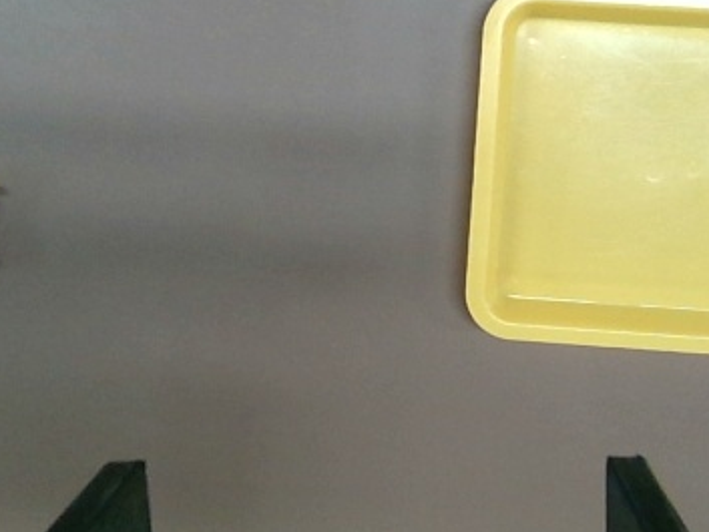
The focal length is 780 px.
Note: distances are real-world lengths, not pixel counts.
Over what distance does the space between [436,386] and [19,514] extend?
0.387 m

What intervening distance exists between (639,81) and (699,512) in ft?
1.177

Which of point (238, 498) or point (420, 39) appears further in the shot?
point (238, 498)

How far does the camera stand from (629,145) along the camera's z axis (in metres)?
0.560

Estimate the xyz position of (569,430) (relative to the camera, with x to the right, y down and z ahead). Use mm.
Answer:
(175, 133, 631)

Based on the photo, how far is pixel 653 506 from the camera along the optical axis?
4.97 inches

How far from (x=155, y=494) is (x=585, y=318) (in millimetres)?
394

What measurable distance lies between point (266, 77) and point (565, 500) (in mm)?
419

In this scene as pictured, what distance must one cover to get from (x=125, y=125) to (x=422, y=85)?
233mm

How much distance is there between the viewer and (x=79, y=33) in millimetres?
597

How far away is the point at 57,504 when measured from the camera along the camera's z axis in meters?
0.720

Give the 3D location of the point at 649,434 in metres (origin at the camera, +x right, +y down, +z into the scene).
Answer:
(0.238, 0.136, 0.622)

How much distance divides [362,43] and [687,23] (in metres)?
0.237

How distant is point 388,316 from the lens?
626 millimetres

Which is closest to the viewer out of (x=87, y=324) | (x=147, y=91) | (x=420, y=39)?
(x=420, y=39)

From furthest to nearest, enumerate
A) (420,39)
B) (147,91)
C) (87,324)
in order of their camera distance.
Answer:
(87,324) > (147,91) > (420,39)

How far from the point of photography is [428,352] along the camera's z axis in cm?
62.9

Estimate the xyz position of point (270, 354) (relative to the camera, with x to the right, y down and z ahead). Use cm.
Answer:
(-6.7, 7.0, 65.0)

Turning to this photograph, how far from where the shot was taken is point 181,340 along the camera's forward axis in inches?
25.89

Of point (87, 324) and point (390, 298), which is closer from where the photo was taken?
point (390, 298)

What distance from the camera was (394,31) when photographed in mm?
561

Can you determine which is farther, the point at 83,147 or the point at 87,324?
the point at 87,324

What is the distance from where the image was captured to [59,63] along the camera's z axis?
0.606 meters
